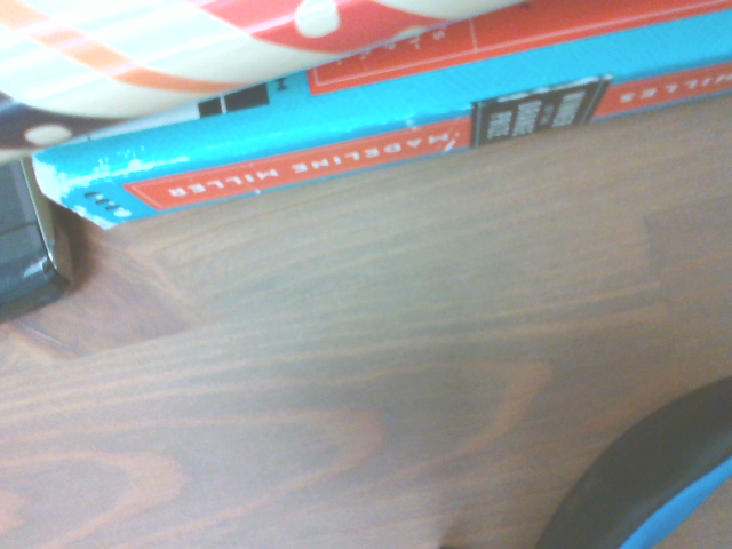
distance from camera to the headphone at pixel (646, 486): 128 millimetres.
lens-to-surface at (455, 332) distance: 147 millimetres.
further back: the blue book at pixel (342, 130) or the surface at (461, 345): The surface at (461, 345).
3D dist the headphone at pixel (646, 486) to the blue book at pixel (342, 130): 85 millimetres.
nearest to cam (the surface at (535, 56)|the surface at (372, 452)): The surface at (535, 56).
